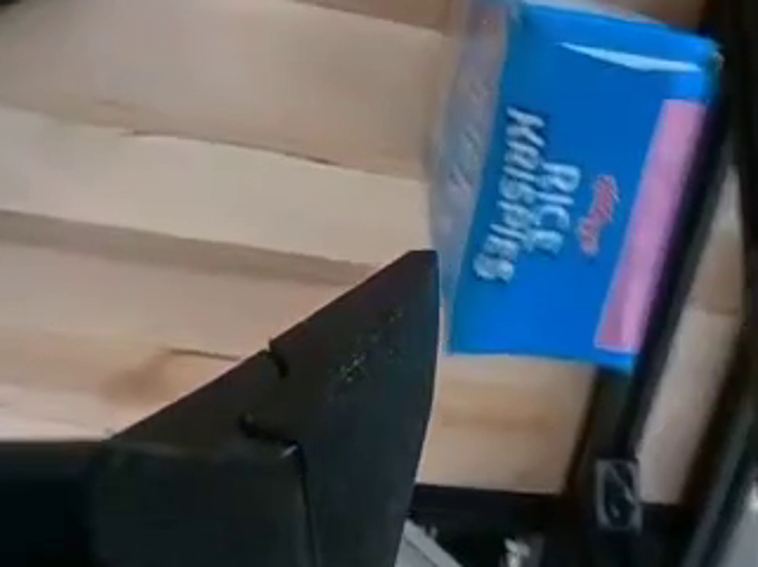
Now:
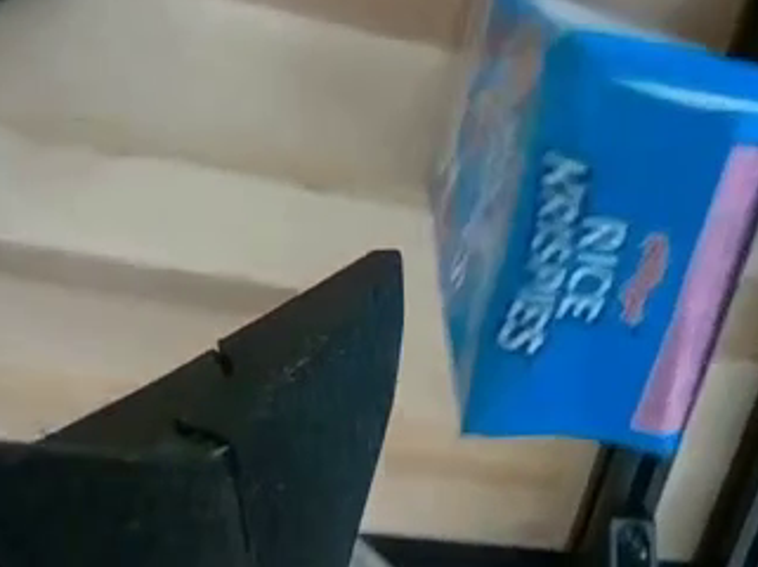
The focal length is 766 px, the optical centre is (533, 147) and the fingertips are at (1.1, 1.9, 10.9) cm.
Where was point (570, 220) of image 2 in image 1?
[532, 166]
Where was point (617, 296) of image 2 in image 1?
[576, 230]
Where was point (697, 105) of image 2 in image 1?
[636, 65]
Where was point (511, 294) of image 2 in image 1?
[484, 230]
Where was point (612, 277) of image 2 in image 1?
[571, 214]
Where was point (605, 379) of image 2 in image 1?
[569, 302]
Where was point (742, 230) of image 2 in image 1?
[683, 172]
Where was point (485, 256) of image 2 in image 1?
[466, 204]
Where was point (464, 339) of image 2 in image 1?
[451, 274]
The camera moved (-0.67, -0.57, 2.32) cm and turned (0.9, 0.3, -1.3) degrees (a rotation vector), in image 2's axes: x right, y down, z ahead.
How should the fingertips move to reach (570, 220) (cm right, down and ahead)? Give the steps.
Match in image 1: (532, 166)
Lens distortion: small
Without the rotation = (532, 166) rotated by (-0.9, -0.3, 1.3) degrees = (527, 178)
Shift in x = 527 − 570 = -43 px
Pixels from centre = 527 − 533 = -6 px
Depth = (focal length × move right − pixels from centre × move ahead) ÷ shift = (766 × (-0.67) − (-6) × 2.32) ÷ (-43) = (-513.22 − (-13.92)) ÷ (-43) = -499.3 ÷ (-43) = 11.6 cm
Right of the camera = (x − centre x) × depth ÷ focal length = (570 − 533) × 11.6 ÷ 766 = 0.6 cm
Down from the camera = (y − centre y) × depth ÷ focal length = (220 − 147) × 11.6 ÷ 766 = 1.1 cm
From the fingertips = (right, down, depth) − fingertips = (0.6, 1.1, 11.6) − (1.1, 1.9, 10.9) = (-0.5, -0.8, 0.7) cm
If I closed now, would that point be between the fingertips? maybe
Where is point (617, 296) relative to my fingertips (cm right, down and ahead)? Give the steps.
Match in image 1: (576, 230)
Lens distortion: small
Without the rotation = (576, 230) rotated by (-0.9, -0.3, 1.3) degrees = (570, 243)
Shift in y = 243 − 296 = -53 px
Pixels from centre = 243 − 147 = 96 px
Depth = (focal length × move down − pixels from centre × move ahead) ÷ shift = (766 × (-0.57) − 96 × 2.32) ÷ (-53) = (-436.62 − 222.72) ÷ (-53) = -659.34 ÷ (-53) = 12.4 cm
Right of the camera = (x − centre x) × depth ÷ focal length = (617 − 533) × 12.4 ÷ 766 = 1.4 cm
Down from the camera = (y − centre y) × depth ÷ focal length = (296 − 147) × 12.4 ÷ 766 = 2.4 cm
From the fingertips = (right, down, depth) − fingertips = (1.4, 2.4, 12.4) − (1.1, 1.9, 10.9) = (0.3, 0.5, 1.5) cm
If I closed now, would that point be between the fingertips? maybe
